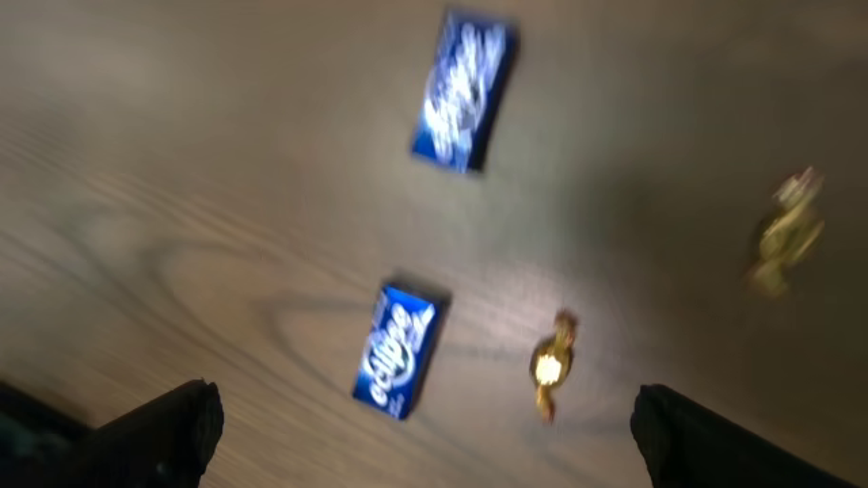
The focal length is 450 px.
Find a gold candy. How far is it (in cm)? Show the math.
Position in the image: (552, 353)
Endpoints: (537, 404), (567, 311)
Size in pixels = sqrt((567 - 537)^2 + (404 - 311)^2) = 98 px
True size: about 5.5 cm
Distance = focal length * true size / size in pixels = 450 * 5.5 / 98 = 25.3 cm
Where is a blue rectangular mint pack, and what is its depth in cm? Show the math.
Position in the image: (478, 48)
Endpoints: (428, 81), (498, 101)
Size in pixels = sqrt((498 - 428)^2 + (101 - 81)^2) = 73 px
True size: about 3.9 cm
Distance = focal length * true size / size in pixels = 450 * 3.9 / 73 = 24.0 cm
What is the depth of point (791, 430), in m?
0.22
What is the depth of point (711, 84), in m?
0.22
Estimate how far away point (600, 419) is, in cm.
25.0
